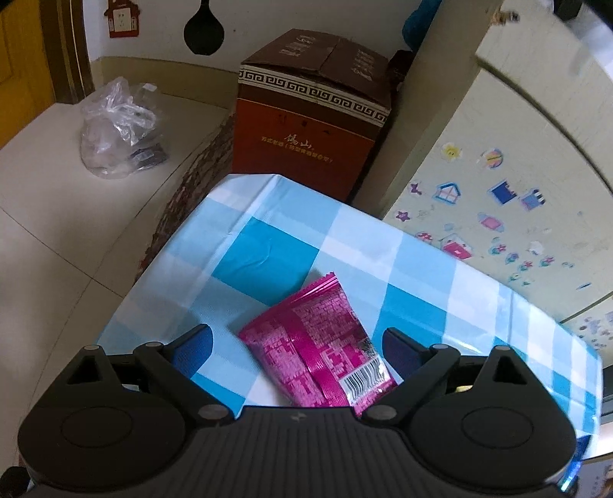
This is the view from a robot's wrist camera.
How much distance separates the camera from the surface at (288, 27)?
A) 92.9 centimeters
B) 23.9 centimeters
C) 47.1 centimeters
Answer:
C
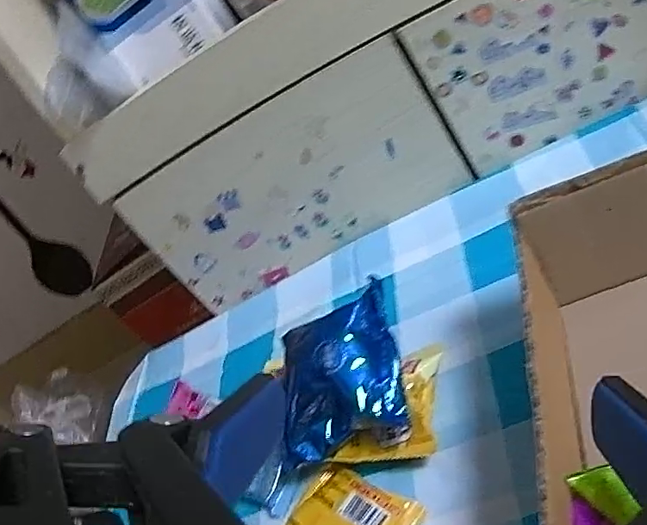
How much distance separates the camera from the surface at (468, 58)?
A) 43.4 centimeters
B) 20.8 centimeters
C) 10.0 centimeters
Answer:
A
